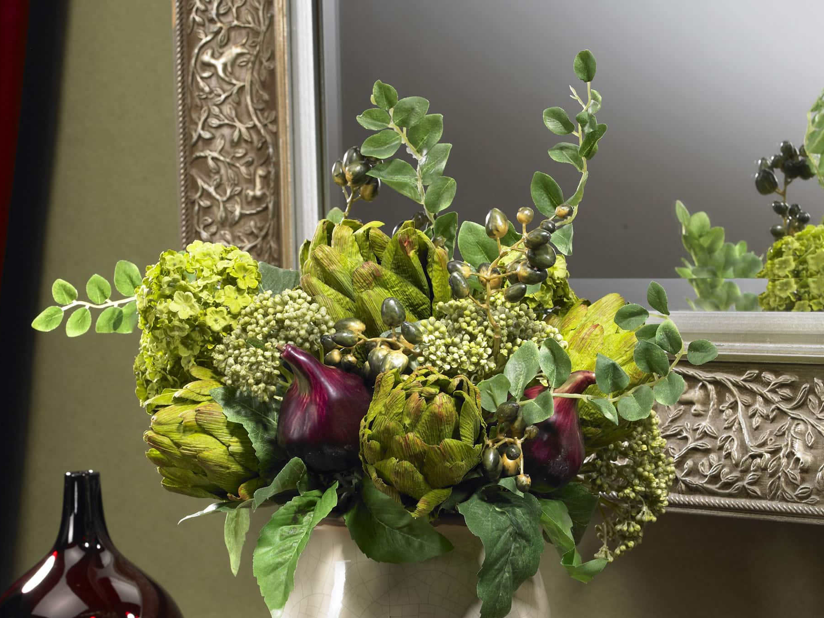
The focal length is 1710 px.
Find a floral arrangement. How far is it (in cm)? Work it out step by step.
Pixel: (404, 373)
Edges: (33, 324), (683, 389)
Size in pixels = √((683 - 33)² + (389 - 324)²) = 653 px
Actual size ≈ 46.6 cm
Distance from the camera = focal length × actual size / size in pixels = 1710 × 46.6 / 653 = 122.0 cm
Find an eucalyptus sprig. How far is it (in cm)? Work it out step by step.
Pixel: (552, 203)
Edges: (494, 358), (595, 61)
Size in pixels = √((595 - 494)² + (358 - 61)²) = 314 px
Actual size ≈ 22.1 cm
Distance from the camera = focal length × actual size / size in pixels = 1710 × 22.1 / 314 = 120.4 cm
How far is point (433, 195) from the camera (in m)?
1.266
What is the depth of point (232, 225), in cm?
168.7
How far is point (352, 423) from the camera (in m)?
1.189
